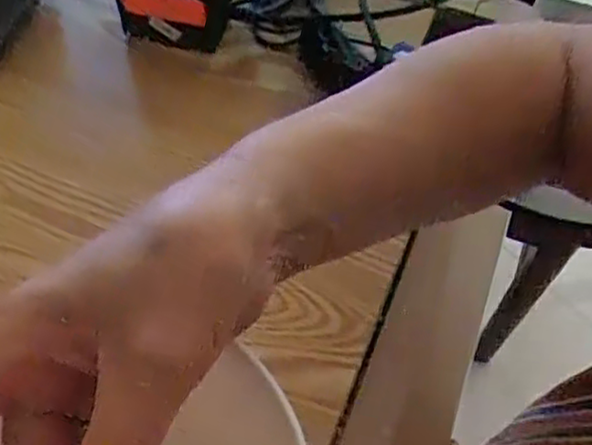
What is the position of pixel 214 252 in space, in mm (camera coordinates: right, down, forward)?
(-26, 9, 218)

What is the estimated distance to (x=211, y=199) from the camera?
225 mm

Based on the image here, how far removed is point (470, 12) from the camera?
0.567m

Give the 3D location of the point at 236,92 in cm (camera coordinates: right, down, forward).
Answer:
(-4.4, -9.5, 51.7)

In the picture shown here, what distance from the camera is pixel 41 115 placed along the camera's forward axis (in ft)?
1.661

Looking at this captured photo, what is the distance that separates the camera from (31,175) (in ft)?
1.546

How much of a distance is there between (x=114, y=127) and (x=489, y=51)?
0.273 metres

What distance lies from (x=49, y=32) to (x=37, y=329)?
1.340 feet

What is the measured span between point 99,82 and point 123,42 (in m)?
0.037

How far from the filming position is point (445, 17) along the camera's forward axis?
559 millimetres

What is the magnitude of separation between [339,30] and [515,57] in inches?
6.80

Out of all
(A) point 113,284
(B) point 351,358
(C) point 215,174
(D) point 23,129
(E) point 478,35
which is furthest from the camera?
(D) point 23,129

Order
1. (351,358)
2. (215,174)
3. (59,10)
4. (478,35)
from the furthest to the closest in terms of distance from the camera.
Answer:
(59,10)
(351,358)
(478,35)
(215,174)

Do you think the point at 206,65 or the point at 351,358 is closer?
the point at 351,358

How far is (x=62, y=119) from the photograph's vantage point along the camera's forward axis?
0.507 meters

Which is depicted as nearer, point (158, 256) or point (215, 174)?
point (158, 256)

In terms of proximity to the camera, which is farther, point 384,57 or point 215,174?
point 384,57

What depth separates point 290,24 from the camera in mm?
516

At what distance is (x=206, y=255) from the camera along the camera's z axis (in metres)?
0.217

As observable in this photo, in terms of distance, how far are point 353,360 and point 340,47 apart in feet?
0.719

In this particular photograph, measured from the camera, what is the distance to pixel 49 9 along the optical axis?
55.4cm

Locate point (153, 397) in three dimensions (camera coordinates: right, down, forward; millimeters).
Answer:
(-43, 53, 206)

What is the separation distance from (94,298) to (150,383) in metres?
0.031
